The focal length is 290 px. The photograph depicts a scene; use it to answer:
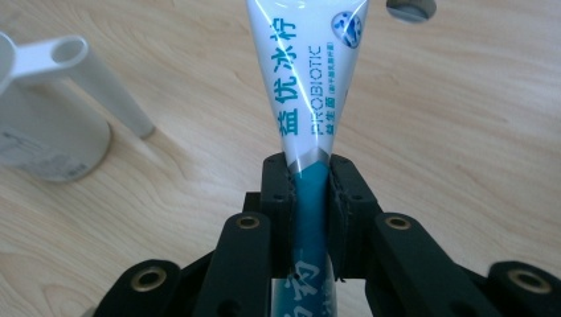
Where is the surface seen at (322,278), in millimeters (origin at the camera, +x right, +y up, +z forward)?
(13, -36, 87)

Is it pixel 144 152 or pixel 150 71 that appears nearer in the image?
pixel 144 152

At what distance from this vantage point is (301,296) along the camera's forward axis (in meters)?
0.086

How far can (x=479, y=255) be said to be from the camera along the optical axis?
0.644 ft

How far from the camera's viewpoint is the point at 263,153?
0.784ft

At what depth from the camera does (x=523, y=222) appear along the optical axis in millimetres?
203

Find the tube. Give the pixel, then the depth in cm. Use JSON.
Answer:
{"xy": [307, 79], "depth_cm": 8.6}

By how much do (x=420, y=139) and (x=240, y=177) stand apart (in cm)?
14.9

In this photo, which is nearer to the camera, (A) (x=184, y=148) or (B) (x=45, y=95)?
(B) (x=45, y=95)

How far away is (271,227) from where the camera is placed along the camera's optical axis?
7.5cm

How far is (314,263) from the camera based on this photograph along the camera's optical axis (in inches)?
3.40

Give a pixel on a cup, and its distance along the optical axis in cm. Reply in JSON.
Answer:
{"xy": [45, 124], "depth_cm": 19.4}

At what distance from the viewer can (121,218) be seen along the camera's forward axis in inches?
8.92

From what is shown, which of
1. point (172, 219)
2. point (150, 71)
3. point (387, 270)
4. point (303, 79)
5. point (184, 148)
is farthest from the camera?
point (150, 71)

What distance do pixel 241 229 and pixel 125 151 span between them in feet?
0.734

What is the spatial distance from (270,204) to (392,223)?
0.031 metres

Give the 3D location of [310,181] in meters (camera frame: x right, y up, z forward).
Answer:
(0.009, -0.007, 0.087)

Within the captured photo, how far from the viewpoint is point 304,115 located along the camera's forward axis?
0.087 m

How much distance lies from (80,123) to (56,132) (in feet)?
0.061
